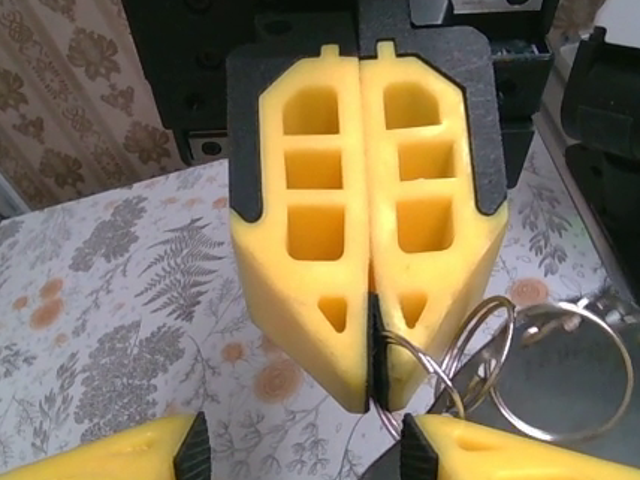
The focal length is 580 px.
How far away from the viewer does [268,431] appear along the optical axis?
1.394ft

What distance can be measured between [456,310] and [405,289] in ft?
0.036

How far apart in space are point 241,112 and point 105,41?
663 mm

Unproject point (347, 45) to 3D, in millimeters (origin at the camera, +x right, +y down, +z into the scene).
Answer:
(6, -40, 118)

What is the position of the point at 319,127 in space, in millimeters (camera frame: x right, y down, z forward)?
(0, -23, 118)

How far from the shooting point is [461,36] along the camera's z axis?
0.117 metres

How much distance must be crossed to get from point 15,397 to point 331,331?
0.539 m

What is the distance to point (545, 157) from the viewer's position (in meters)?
0.542

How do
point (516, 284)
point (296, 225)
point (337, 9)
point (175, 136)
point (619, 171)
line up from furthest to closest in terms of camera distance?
point (516, 284) → point (619, 171) → point (175, 136) → point (337, 9) → point (296, 225)

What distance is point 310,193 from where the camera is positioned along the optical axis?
0.105 meters

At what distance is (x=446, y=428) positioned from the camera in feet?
0.272

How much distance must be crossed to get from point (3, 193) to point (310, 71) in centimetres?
86.0

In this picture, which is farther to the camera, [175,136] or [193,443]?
[175,136]

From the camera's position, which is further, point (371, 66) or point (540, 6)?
point (540, 6)

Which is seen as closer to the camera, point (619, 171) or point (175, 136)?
point (175, 136)

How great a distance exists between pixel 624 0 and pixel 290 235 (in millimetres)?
344

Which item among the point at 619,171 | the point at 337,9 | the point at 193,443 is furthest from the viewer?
the point at 619,171

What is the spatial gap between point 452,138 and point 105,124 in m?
0.745

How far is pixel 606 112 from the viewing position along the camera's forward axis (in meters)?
0.371

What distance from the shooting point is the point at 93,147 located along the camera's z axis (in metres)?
0.796

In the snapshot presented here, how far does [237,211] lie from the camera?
0.342 feet

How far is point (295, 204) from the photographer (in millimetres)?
104

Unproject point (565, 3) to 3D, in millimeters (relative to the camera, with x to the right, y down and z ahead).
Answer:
(274, -263, 648)
